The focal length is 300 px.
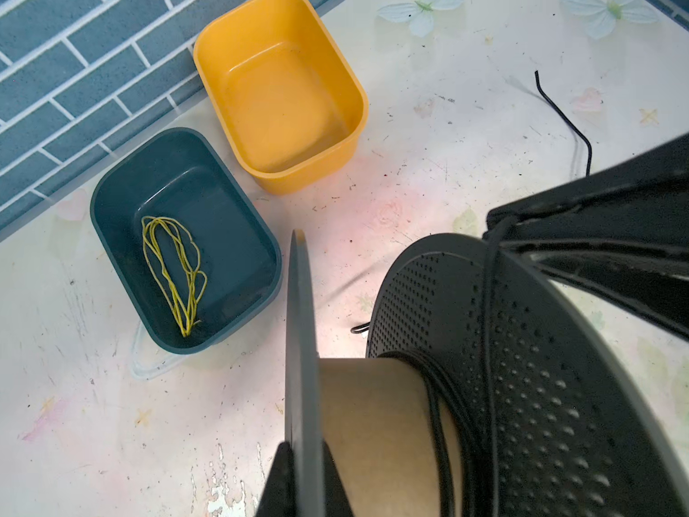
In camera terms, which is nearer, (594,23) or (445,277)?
(445,277)

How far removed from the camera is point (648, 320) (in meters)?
0.106

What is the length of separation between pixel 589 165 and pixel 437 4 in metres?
0.295

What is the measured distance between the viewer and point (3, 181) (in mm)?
370

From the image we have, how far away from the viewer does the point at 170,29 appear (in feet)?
1.275

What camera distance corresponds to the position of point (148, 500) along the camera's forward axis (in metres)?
0.301

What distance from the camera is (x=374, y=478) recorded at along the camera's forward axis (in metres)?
0.091

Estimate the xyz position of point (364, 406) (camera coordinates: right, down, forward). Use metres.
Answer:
(0.006, 0.048, 0.103)

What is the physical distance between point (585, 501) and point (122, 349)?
0.441 meters

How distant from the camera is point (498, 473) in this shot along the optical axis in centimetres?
9.4

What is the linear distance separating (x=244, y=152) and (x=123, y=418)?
0.353m

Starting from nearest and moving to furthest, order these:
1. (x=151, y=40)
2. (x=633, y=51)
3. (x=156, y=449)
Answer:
(x=156, y=449) → (x=151, y=40) → (x=633, y=51)

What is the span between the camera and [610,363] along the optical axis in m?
0.070

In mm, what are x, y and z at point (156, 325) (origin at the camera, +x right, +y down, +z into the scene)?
(-205, 68, 299)

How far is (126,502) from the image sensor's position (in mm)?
300

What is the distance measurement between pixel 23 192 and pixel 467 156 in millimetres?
638

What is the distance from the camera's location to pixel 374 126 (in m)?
0.433

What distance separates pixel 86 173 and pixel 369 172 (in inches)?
17.23

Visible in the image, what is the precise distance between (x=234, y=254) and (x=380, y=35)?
36.7 centimetres

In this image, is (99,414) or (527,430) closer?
(527,430)

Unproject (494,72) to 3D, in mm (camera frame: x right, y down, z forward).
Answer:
(193, -228, 454)

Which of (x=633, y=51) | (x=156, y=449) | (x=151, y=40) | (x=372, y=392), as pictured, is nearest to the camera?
(x=372, y=392)

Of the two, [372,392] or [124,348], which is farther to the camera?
[124,348]
